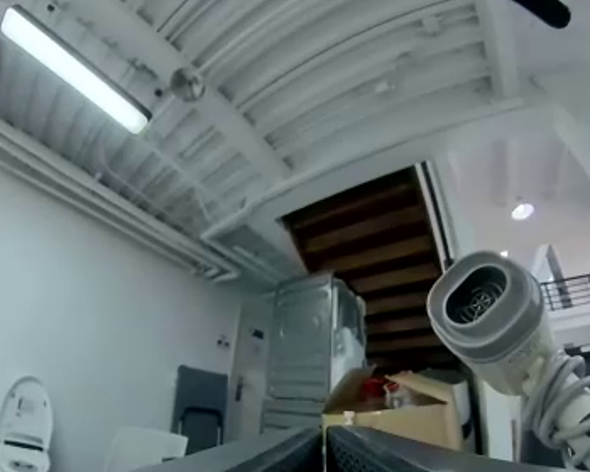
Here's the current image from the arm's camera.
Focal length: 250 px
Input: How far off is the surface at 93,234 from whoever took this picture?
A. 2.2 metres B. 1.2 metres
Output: A
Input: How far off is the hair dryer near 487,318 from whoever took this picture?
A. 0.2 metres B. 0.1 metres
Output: B
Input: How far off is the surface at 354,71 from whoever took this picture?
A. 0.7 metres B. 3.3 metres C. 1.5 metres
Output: C
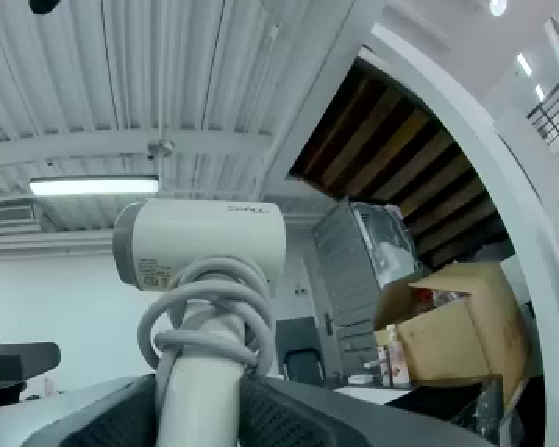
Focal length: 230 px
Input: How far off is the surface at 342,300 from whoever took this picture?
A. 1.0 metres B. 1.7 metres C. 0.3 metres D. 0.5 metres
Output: B
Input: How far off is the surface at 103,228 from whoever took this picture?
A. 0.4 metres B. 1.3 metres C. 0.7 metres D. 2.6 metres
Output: D
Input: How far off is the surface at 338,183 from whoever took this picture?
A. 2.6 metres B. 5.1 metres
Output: A
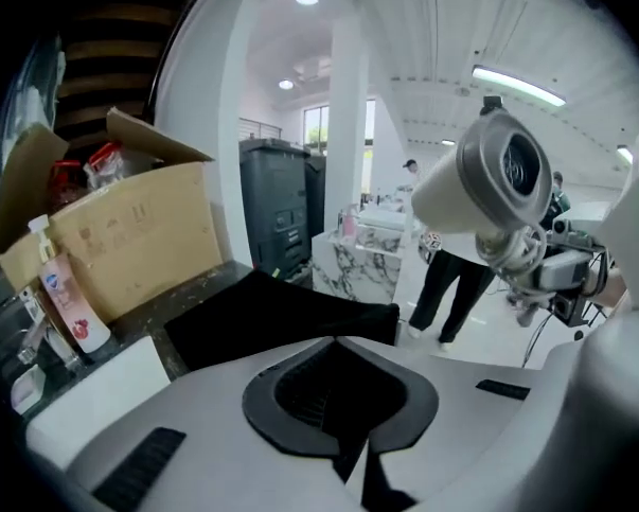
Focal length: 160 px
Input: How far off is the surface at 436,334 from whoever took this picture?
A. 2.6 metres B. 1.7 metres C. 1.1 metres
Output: C
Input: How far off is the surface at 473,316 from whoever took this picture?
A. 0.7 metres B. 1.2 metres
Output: B
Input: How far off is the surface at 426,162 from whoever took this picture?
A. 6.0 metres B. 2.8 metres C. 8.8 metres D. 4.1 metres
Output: D
